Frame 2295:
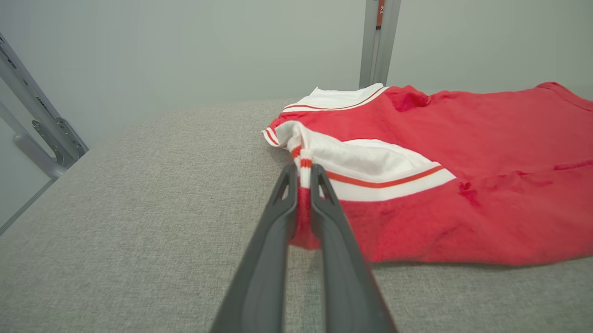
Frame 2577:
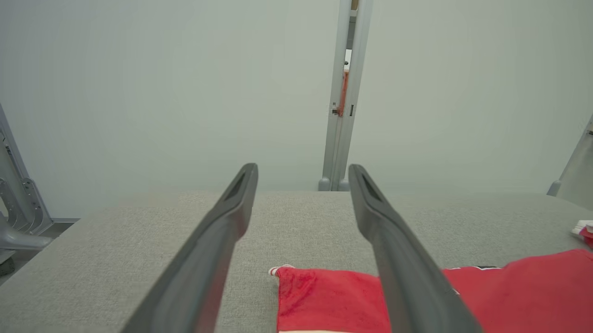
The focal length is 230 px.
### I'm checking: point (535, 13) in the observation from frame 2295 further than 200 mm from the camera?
Yes

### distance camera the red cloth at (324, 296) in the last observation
Roughly 224 mm.

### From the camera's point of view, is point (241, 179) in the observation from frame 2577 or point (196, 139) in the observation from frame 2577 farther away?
The farther one is point (196, 139) in the observation from frame 2577.

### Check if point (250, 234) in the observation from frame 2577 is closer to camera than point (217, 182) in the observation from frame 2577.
Yes

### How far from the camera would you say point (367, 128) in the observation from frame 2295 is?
It's 263 mm away.

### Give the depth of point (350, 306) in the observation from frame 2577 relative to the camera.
Estimated at 220 mm.

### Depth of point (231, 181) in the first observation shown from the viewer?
225 mm.

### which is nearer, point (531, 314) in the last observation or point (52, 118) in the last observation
It's point (531, 314) in the last observation.

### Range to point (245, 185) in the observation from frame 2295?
Roughly 219 mm from the viewpoint.

